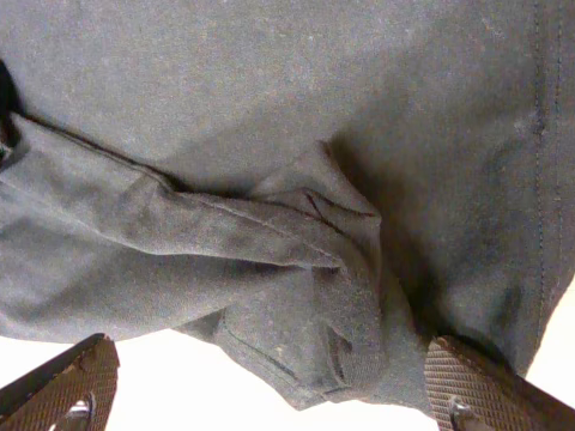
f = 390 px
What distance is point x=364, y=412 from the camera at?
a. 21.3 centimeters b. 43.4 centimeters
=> a
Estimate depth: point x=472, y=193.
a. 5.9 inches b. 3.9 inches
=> a
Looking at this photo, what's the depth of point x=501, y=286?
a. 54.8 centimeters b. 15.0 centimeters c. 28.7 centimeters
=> b
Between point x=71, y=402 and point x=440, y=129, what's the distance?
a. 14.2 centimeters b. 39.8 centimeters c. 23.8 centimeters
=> a
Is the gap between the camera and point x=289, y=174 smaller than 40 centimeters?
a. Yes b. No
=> a
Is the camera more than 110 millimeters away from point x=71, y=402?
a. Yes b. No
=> b
